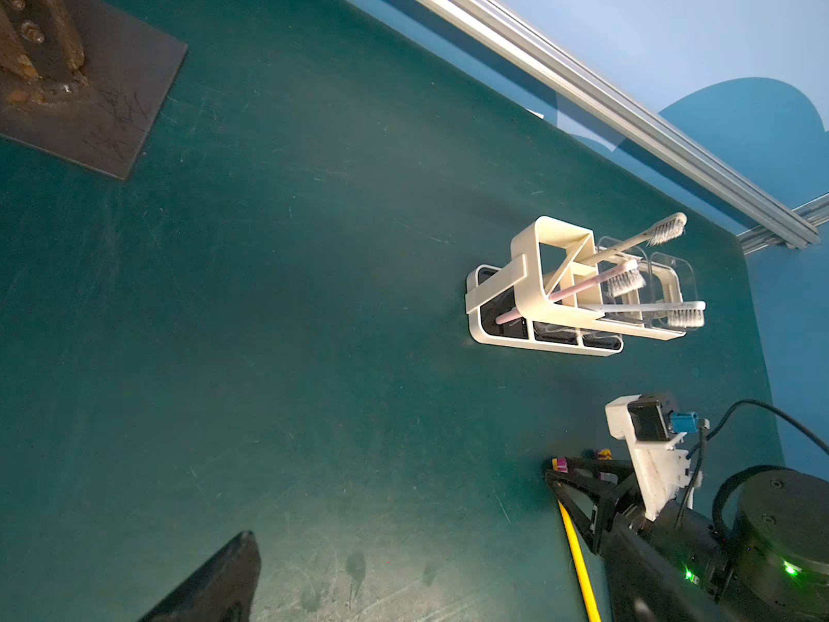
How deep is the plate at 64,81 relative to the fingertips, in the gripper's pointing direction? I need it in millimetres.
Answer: approx. 251 mm
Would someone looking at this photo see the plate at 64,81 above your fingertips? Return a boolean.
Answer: true
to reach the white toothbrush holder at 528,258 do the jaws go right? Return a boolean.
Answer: true
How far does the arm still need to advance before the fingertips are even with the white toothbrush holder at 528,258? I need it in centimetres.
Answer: approx. 23 cm
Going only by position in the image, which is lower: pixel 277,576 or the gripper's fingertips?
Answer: pixel 277,576
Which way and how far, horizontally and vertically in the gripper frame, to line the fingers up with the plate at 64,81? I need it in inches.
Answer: left by 11 in / up by 5 in
